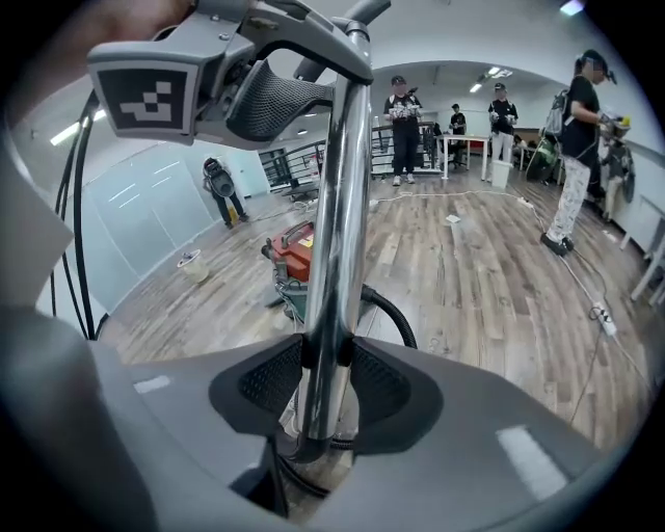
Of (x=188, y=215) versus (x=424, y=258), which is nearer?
(x=424, y=258)

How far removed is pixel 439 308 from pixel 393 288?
0.813ft

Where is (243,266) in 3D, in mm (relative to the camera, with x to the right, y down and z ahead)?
(-820, 23, 1369)

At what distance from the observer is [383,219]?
1.404 metres

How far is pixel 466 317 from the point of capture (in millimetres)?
554

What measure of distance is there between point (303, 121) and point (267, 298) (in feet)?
21.328

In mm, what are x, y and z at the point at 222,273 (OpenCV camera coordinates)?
(-1054, 94, 1360)

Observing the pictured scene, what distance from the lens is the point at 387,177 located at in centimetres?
274.3

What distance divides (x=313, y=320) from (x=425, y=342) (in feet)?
2.148

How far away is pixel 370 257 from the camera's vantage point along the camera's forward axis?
1.035m

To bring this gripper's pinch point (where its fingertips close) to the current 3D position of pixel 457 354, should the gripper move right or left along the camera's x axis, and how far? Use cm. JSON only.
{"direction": "right", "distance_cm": 49.3}

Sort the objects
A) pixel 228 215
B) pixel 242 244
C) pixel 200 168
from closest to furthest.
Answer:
pixel 242 244 → pixel 228 215 → pixel 200 168

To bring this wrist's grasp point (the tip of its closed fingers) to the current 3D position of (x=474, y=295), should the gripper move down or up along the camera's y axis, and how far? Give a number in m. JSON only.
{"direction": "down", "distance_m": 0.102}

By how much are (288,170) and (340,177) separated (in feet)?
18.953

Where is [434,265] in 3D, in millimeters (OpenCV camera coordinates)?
(611, 8, 832)

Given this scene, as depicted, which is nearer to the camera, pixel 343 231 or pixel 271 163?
pixel 343 231

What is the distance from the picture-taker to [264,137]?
102 mm

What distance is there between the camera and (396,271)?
88.0 centimetres

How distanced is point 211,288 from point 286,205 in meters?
1.992

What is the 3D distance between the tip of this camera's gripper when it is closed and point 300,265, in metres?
0.367

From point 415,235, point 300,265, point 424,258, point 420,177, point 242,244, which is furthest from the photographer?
point 420,177

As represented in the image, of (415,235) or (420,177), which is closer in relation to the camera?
(415,235)

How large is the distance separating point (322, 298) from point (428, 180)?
2980 millimetres

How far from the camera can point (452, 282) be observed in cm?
71.1

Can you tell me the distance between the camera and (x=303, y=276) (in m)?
0.469

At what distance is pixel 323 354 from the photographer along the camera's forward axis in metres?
0.095

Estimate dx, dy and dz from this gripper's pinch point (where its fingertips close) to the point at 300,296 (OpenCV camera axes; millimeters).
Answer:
(-90, 52, 389)
